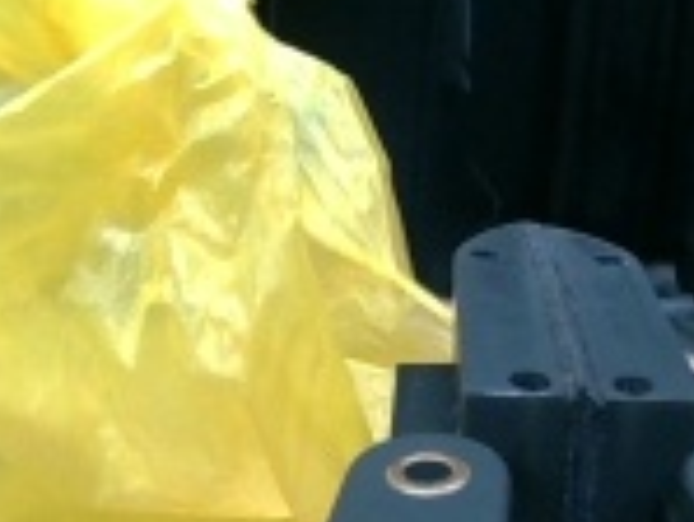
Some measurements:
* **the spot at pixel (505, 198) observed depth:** 2.086 m
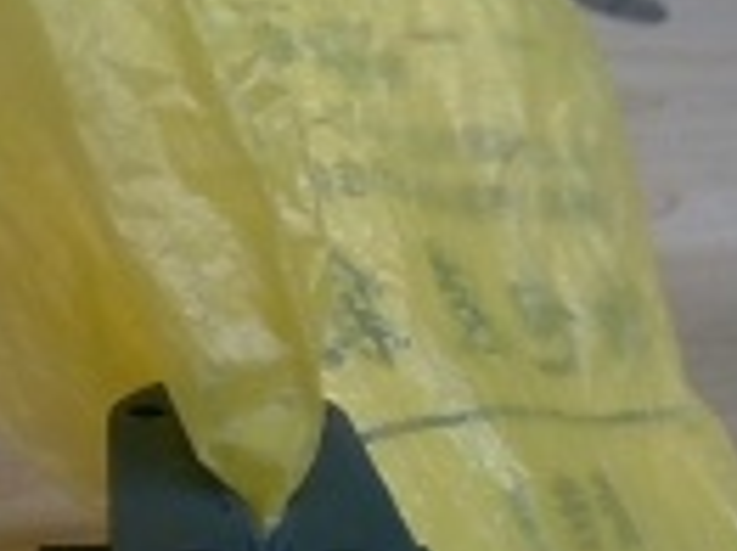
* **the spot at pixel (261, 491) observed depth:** 0.095 m
